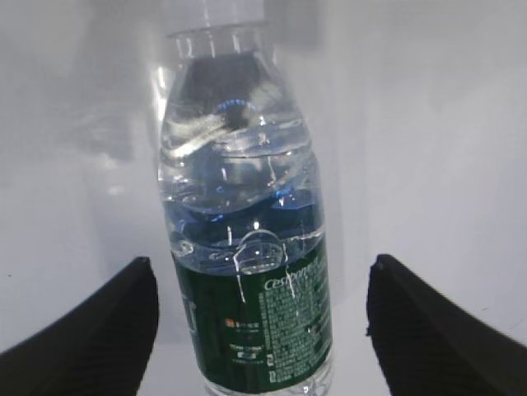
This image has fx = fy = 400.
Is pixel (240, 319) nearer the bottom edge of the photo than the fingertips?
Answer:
yes
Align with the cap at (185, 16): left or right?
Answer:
left
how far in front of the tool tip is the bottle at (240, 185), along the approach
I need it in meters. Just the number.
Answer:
0.019
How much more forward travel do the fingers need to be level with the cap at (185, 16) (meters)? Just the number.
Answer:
0.069
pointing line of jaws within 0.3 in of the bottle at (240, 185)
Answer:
no
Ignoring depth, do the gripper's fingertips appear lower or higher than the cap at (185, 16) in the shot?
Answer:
lower
